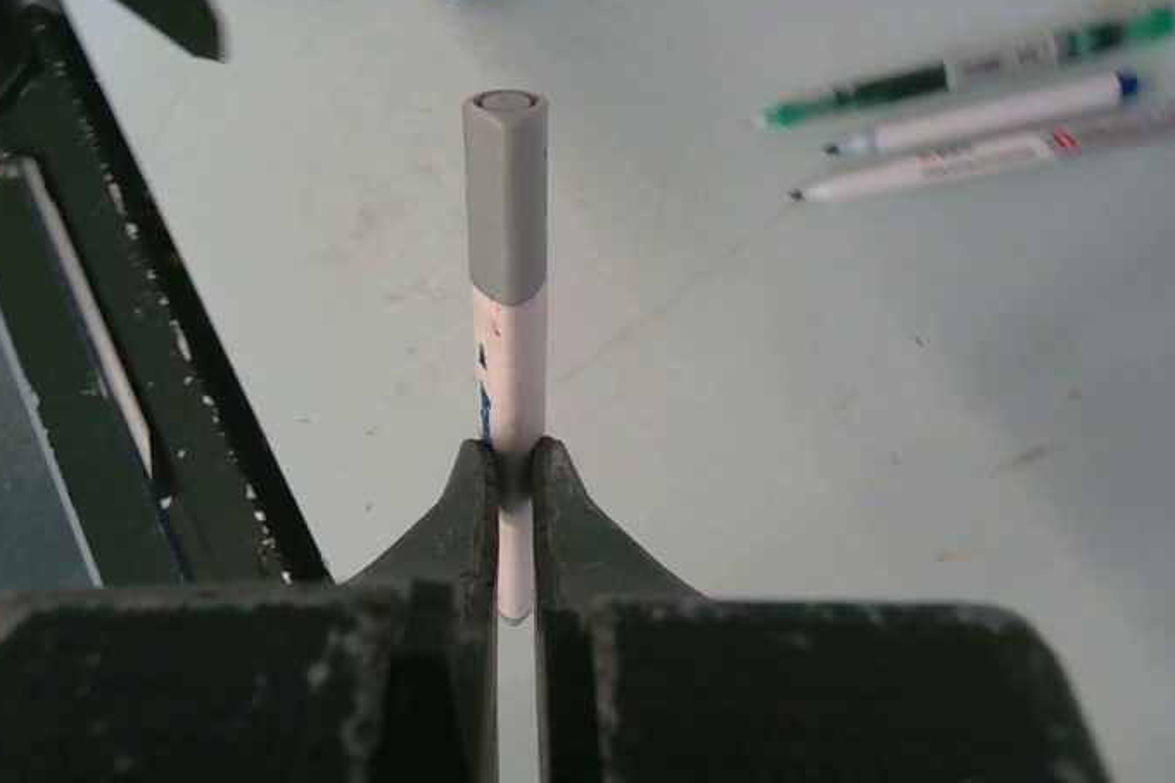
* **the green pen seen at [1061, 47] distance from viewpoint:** 23 cm
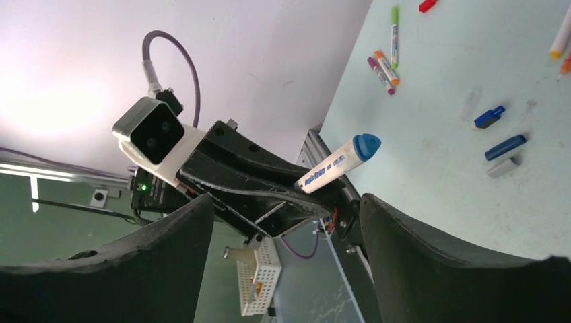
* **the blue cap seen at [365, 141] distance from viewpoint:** 13 cm
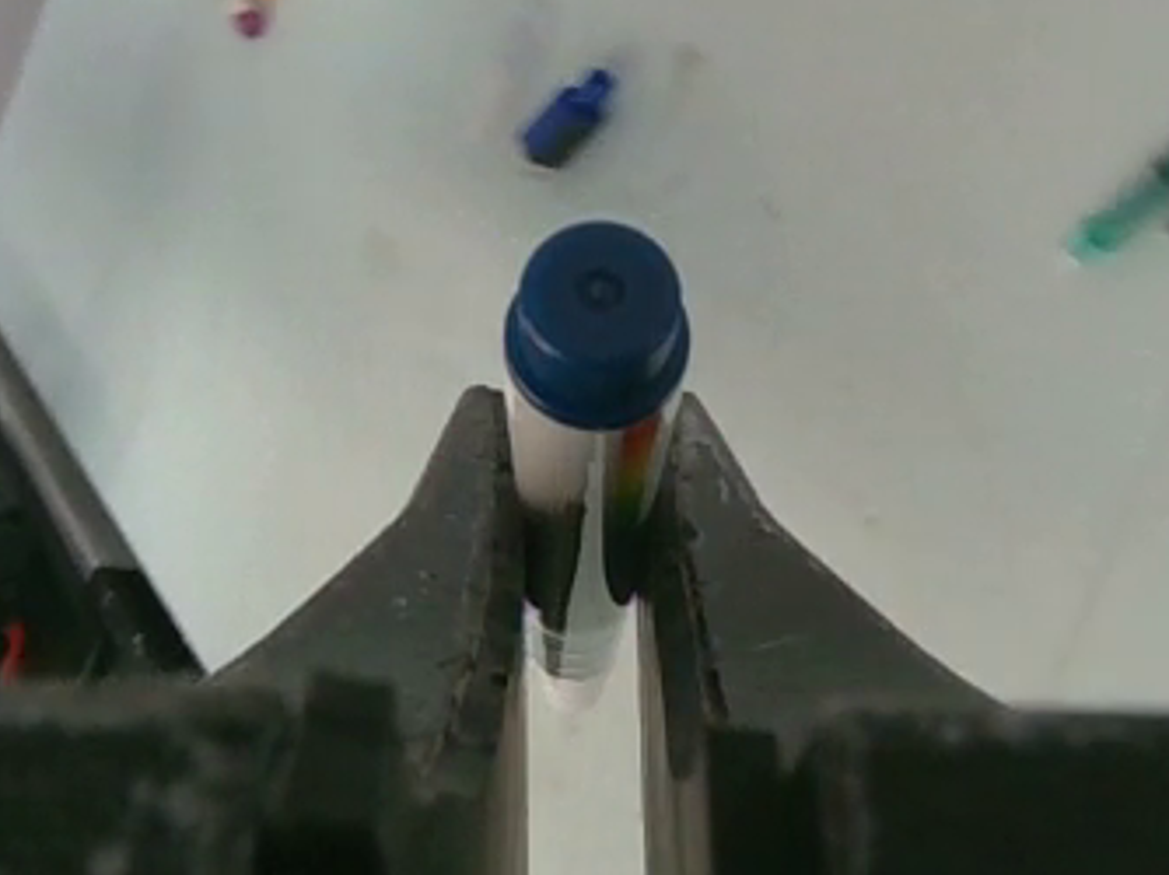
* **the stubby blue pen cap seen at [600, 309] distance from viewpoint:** 10 cm
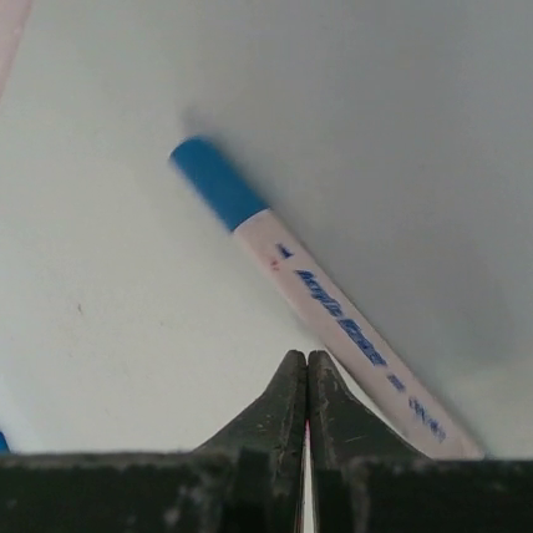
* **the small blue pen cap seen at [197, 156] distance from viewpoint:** 15 cm
